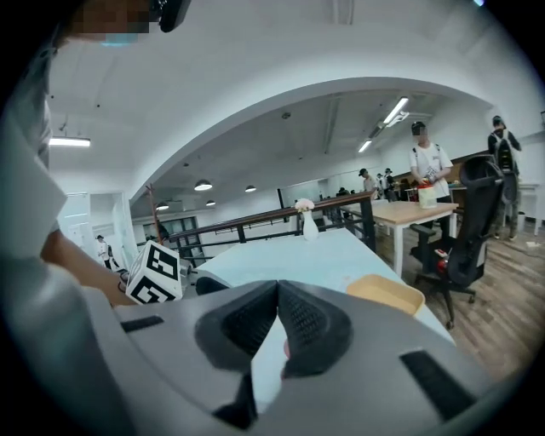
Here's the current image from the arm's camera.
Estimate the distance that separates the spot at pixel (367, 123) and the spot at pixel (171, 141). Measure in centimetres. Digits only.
555.1
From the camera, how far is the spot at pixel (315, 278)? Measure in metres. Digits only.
0.413
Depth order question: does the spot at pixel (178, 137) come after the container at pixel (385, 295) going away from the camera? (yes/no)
Yes
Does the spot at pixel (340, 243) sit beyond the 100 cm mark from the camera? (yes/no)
No
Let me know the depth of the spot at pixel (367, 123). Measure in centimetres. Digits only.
338.3
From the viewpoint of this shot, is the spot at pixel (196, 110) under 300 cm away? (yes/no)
Yes
